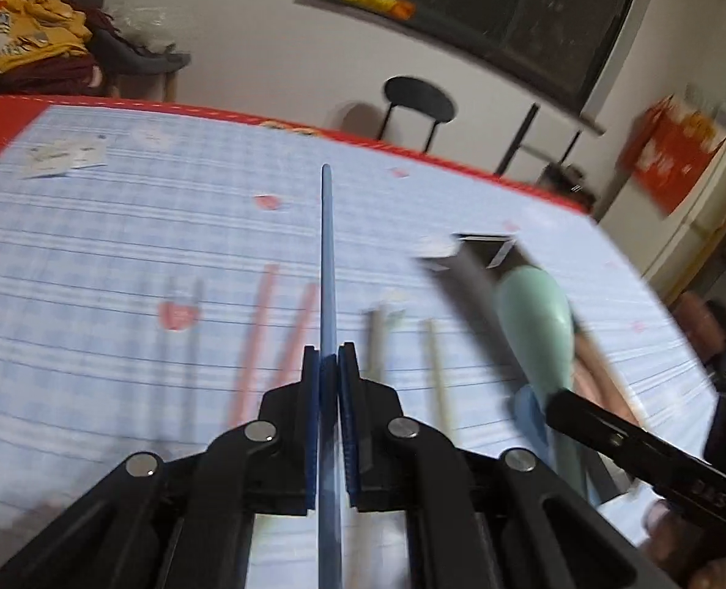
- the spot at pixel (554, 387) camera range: 0.155 metres
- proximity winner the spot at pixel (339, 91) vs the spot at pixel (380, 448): The spot at pixel (380, 448)
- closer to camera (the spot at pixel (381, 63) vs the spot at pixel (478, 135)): The spot at pixel (381, 63)
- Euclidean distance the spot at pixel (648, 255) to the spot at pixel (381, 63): 1.575 metres
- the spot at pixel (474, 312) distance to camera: 0.339 metres
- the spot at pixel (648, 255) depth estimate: 1.514 metres
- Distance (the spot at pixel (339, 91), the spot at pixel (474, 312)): 1.076 metres
